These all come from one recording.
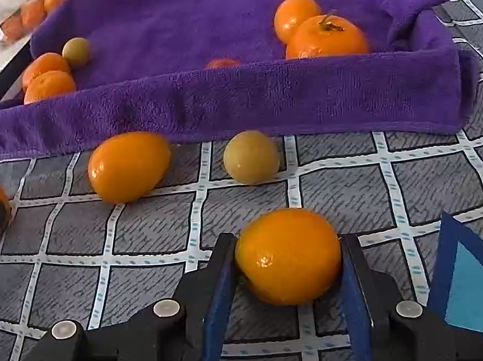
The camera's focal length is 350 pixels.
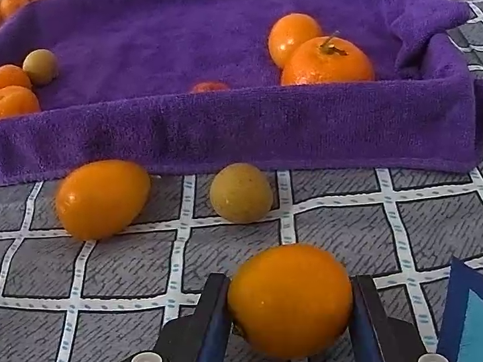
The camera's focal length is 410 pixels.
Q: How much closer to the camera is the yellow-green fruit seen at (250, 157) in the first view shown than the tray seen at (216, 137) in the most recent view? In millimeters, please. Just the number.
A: 25
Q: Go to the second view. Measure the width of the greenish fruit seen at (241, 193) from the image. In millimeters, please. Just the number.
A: 25
